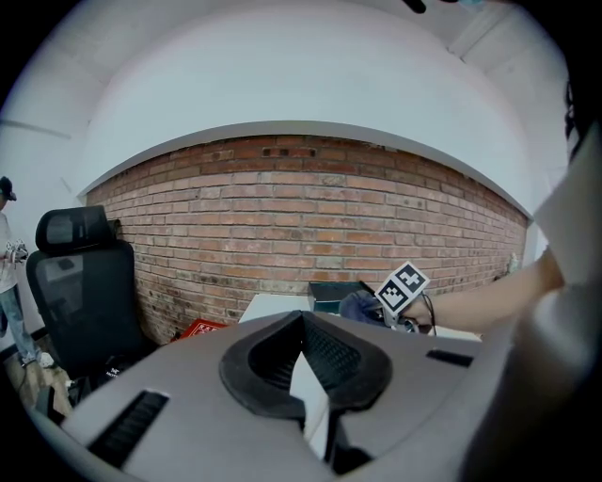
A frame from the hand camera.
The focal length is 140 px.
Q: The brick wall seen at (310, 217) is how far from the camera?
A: 22.8 inches.
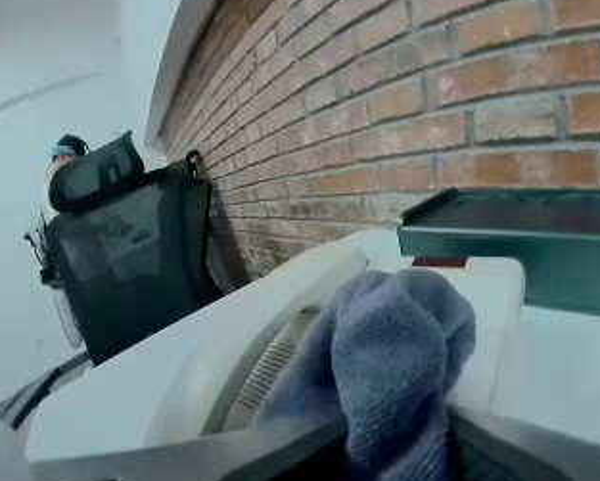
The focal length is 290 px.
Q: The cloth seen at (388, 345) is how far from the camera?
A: 3.2 inches.
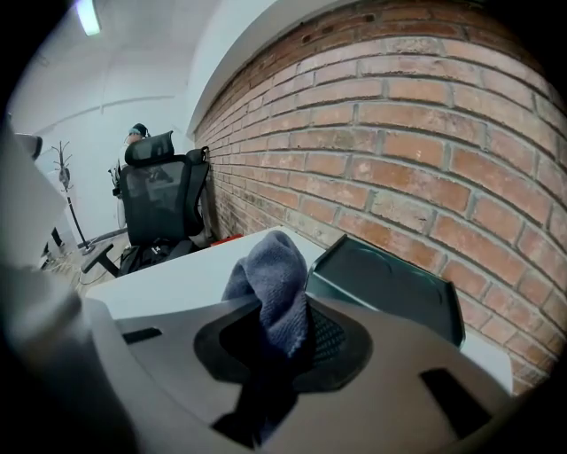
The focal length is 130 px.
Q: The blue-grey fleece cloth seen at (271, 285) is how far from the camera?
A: 3.1 inches.
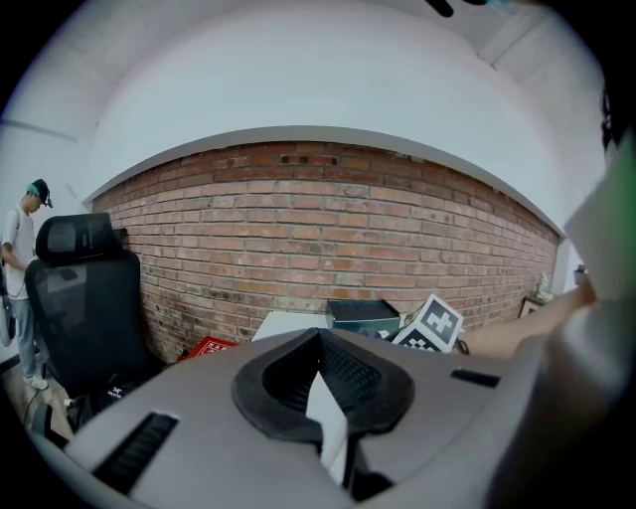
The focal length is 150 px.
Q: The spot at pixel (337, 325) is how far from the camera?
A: 17.4 inches.
